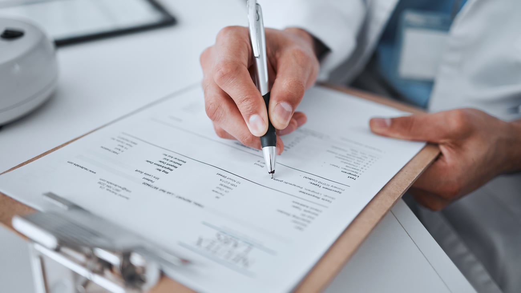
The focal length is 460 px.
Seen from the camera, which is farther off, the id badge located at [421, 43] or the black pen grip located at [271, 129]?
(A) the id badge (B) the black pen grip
(A) the id badge

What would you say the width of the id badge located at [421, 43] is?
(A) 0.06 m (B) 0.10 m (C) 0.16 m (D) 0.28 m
(A) 0.06 m

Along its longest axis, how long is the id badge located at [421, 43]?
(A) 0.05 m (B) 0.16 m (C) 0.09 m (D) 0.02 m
(C) 0.09 m

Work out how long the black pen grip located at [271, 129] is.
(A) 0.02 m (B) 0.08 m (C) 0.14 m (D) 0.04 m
(D) 0.04 m

